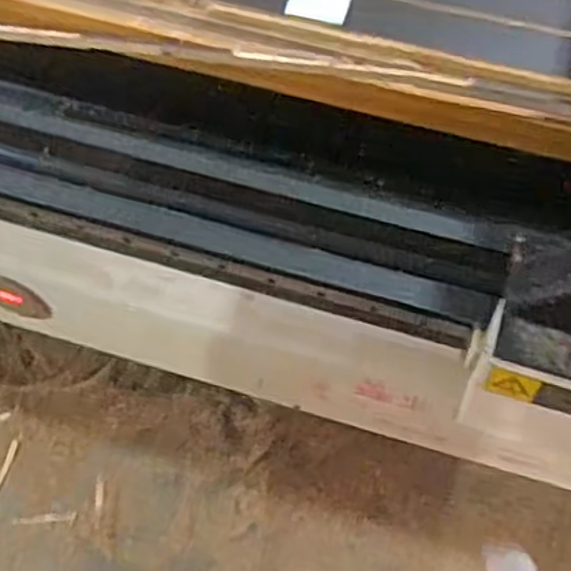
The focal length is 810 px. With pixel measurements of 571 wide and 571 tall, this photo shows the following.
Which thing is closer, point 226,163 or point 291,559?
point 226,163

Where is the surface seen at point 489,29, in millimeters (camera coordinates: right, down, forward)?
(204, -255, 788)

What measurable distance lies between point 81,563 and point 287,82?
88.8 centimetres

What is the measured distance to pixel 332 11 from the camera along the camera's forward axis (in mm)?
793

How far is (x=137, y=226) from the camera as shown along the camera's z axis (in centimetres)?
94.5

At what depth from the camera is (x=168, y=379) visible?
141.4 cm

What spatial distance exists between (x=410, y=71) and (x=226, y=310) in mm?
440

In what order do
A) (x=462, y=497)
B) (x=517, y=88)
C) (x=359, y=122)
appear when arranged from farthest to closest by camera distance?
(x=462, y=497)
(x=359, y=122)
(x=517, y=88)

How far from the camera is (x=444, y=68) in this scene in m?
0.760

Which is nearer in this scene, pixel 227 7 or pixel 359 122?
pixel 227 7

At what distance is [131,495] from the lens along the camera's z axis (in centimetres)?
136.4

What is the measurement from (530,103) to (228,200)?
0.368 meters

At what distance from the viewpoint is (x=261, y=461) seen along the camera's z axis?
1.367 metres

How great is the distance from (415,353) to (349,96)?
0.369 m

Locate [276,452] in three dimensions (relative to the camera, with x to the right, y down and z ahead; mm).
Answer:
(-14, 278, 1370)

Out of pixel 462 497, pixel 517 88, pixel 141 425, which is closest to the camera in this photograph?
pixel 517 88

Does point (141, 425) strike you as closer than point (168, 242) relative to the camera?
No

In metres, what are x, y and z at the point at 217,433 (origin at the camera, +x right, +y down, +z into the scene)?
(-0.113, 0.248, 1.382)

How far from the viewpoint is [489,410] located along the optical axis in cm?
81.6

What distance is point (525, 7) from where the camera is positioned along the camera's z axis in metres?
0.798

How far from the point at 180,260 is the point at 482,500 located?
64.2 centimetres

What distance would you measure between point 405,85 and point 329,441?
743mm

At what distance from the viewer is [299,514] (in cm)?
133.2
